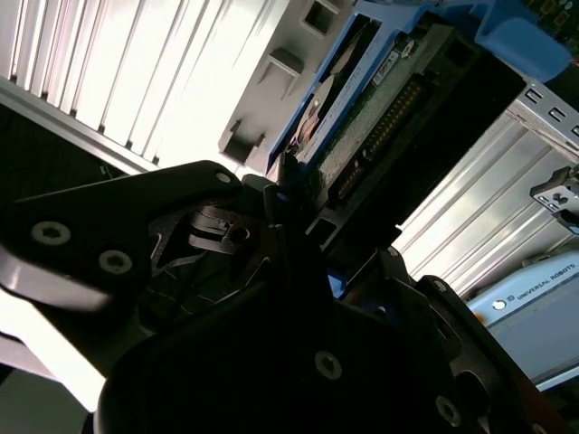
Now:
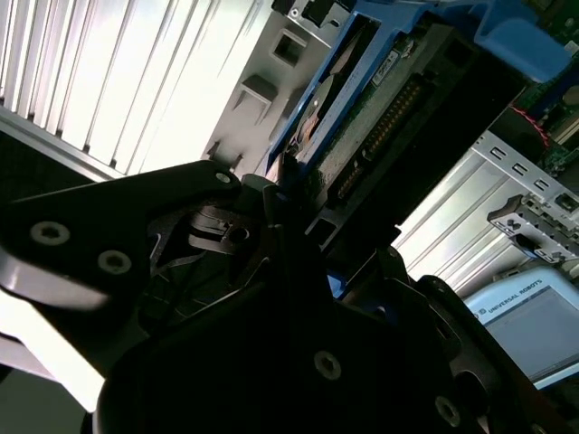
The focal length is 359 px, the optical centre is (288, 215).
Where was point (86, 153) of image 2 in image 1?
[101, 133]
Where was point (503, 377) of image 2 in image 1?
on the gripper
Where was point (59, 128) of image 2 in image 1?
[73, 108]
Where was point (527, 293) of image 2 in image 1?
[559, 278]
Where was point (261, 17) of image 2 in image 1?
out of view
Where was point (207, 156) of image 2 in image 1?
[229, 134]
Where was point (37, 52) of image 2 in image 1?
[53, 26]
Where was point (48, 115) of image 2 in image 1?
[62, 94]
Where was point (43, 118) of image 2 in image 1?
[57, 97]
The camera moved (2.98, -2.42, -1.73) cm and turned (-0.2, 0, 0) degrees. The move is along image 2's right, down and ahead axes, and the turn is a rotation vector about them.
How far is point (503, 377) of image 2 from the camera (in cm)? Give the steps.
In image 1: it moves with the camera, so can't triangulate
Depth by eye ≈ 9.4 cm
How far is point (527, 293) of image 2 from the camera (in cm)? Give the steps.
In image 1: (559, 278)
Lens distortion: small
With the camera's turn undone = (559, 278) rotated by (0.2, 0, 0) degrees = (559, 277)
Parallax in x = 559 − 527 = 32 px
Pixels from centre = 559 − 288 = 271 px
Depth = (focal length × move right − pixels from centre × move ahead) / parallax = (359 × 2.98 − 271 × (-1.73)) / 32 = (1069.82 − (-468.83)) / 32 = 1538.65 / 32 = 48.1 cm
